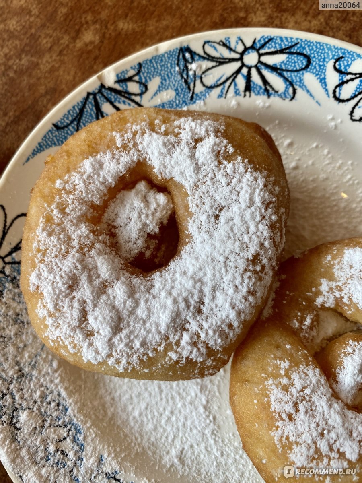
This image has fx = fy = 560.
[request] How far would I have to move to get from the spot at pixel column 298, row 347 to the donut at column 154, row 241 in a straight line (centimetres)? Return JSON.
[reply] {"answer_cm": 5.6}
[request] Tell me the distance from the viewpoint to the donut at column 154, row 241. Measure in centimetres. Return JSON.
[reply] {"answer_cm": 17.8}
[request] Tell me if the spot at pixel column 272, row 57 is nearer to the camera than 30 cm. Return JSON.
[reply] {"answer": true}
